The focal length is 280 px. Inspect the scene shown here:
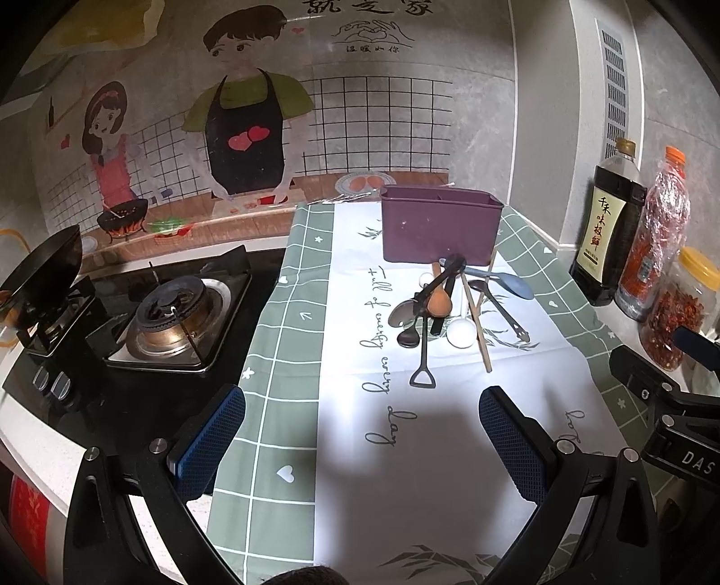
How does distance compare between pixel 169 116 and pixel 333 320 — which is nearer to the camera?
pixel 333 320

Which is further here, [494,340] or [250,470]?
[494,340]

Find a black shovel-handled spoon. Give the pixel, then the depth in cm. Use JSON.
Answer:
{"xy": [423, 356], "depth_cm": 27.4}

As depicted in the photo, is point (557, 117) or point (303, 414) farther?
point (557, 117)

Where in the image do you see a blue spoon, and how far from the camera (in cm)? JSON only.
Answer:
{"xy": [513, 285], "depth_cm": 37.1}

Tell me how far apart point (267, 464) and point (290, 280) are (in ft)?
0.888

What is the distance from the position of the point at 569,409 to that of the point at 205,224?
683 mm

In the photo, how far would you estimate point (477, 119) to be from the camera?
1.367 ft

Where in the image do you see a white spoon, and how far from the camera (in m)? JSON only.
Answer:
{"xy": [460, 333], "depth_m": 0.289}

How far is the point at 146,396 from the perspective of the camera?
0.228m

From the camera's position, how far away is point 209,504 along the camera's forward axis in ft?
0.492

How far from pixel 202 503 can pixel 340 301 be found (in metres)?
0.279

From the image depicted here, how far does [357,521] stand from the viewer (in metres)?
0.151

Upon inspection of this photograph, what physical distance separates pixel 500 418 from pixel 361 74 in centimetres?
53.2

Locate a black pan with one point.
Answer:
(43, 266)

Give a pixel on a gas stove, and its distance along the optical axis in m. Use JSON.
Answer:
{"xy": [176, 315], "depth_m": 0.259}

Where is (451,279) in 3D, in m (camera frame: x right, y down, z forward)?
(0.125, -0.035, 0.369)

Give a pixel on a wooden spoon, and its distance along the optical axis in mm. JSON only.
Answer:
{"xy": [439, 300], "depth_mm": 325}

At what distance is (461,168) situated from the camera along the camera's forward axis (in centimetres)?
48.1

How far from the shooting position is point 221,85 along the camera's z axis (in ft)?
1.141

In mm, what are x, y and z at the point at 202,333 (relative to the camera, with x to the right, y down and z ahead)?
(-198, 36, 304)

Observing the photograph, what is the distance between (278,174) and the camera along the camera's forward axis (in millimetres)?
477

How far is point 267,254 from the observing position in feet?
1.531
